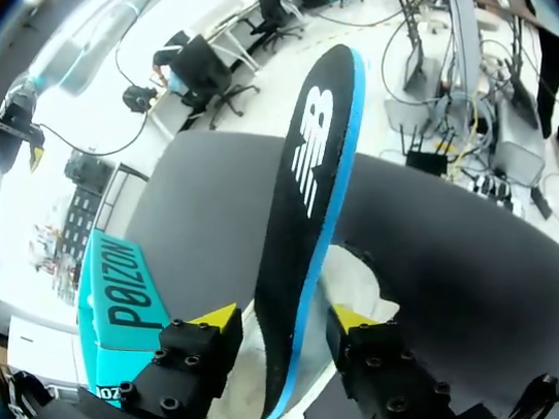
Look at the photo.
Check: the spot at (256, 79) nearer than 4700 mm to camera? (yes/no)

Yes

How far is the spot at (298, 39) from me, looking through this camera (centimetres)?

That's 228.8 cm.

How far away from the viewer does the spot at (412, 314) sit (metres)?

Its depth is about 0.156 m.

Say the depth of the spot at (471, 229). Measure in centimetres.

Estimated at 14.9 cm.

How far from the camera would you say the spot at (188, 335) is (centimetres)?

7.7 cm or so.

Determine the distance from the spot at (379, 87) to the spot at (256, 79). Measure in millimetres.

1580 mm or so.

